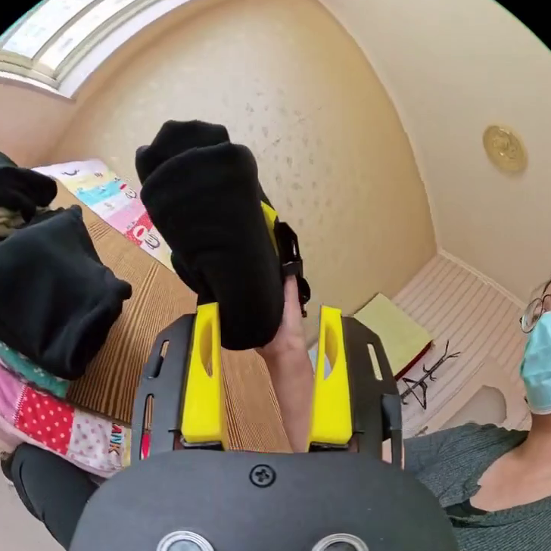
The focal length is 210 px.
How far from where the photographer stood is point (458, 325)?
243.4cm

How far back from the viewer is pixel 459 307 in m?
2.57

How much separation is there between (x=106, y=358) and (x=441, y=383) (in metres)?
3.44

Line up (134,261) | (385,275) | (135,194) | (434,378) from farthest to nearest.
1. (385,275)
2. (434,378)
3. (135,194)
4. (134,261)

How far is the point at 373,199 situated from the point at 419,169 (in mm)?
1020

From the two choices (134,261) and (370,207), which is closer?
(134,261)

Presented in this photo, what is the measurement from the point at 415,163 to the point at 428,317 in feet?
7.53

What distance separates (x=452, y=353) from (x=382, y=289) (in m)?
1.50

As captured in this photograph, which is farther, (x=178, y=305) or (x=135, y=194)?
(x=135, y=194)

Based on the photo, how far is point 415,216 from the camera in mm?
2814

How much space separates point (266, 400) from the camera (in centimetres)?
98.9

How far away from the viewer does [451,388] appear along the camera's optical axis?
198.9 cm

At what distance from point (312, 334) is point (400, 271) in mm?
1820

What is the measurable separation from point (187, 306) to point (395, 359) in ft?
8.83

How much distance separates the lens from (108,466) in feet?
0.84

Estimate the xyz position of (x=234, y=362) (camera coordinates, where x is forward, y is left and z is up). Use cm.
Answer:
(104.8, 21.9, -45.2)

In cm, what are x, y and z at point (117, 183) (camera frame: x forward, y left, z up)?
(142.4, 129.0, 82.0)

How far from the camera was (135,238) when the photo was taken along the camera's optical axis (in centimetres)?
112.9

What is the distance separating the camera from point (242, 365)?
1.09 m

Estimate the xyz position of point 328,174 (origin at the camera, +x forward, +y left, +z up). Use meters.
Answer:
(2.232, -0.577, 1.135)

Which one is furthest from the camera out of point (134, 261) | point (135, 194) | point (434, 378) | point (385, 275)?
point (385, 275)

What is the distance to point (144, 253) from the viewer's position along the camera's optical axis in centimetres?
110.6
